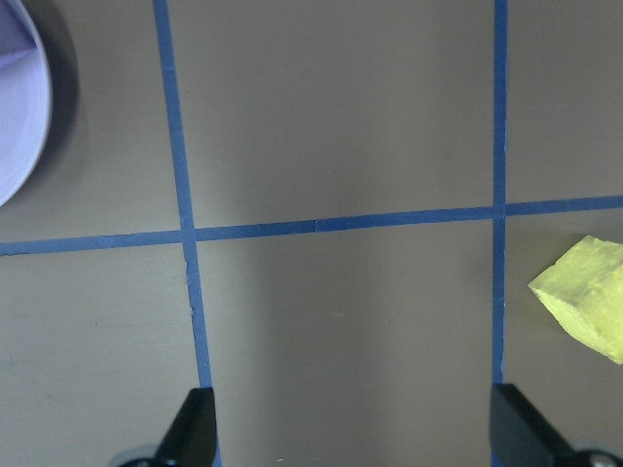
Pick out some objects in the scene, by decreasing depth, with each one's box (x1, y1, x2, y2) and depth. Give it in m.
- white bowl: [0, 0, 52, 206], 0.310 m
- yellow block: [529, 235, 623, 365], 0.307 m

